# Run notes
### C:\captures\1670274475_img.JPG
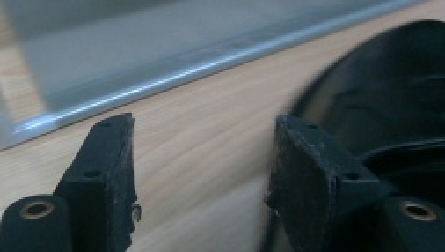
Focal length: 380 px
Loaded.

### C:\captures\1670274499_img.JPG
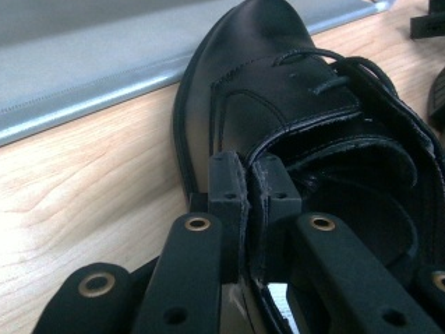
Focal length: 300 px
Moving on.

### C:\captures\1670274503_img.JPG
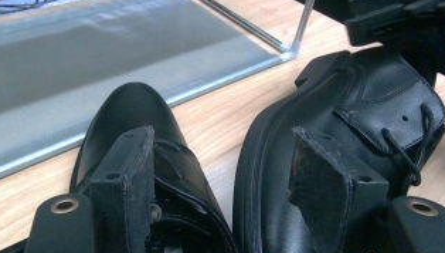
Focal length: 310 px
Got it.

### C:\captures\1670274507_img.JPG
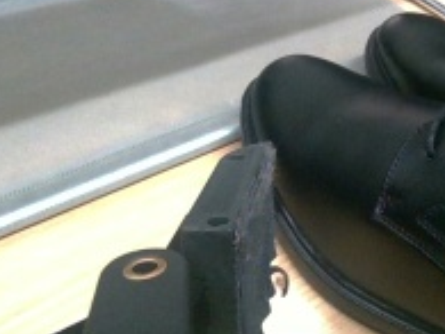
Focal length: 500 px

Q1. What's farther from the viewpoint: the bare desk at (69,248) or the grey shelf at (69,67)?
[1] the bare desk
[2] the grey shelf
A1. 2

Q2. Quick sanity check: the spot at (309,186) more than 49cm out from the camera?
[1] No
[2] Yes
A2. 1

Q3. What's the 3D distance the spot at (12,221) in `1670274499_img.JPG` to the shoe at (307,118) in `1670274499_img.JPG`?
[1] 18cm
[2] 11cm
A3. 1

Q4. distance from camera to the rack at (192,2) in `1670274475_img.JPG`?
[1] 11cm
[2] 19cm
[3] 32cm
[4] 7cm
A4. 3

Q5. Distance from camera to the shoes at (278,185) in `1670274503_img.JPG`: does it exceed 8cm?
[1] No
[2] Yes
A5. 2

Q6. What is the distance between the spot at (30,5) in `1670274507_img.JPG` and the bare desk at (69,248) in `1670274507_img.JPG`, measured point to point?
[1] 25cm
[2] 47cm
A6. 1

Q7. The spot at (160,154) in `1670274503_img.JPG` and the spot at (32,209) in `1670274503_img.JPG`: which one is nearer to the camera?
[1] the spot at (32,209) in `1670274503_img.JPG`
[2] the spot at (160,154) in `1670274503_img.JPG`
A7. 2

